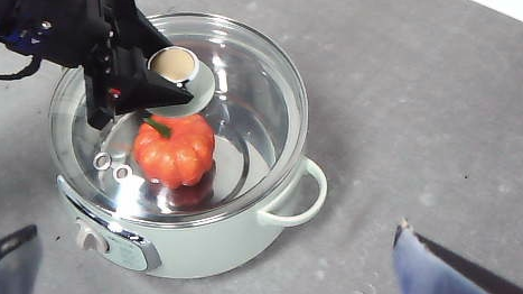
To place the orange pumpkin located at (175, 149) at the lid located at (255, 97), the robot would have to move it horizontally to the right in the image.
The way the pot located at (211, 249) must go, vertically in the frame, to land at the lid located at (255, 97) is up.
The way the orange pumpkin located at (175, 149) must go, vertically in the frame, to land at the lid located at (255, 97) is up.
